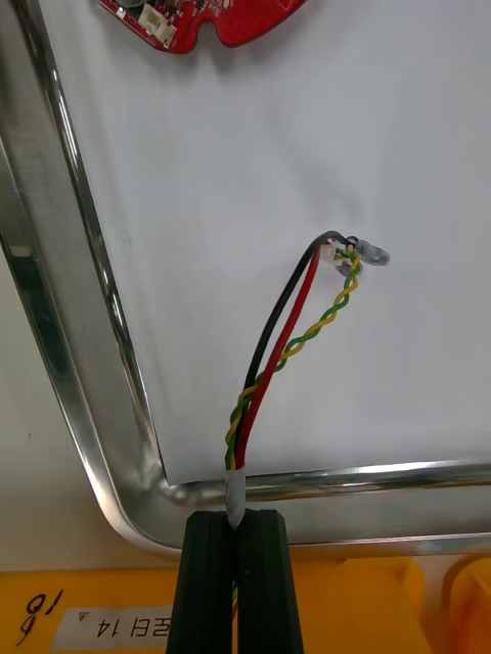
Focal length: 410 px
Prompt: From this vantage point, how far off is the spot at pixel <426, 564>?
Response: 8.6 inches

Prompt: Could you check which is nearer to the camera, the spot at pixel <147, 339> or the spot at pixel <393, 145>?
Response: The spot at pixel <393, 145>

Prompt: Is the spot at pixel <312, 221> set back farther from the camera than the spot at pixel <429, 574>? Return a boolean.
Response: False

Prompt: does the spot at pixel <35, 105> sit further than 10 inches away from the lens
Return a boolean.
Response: False

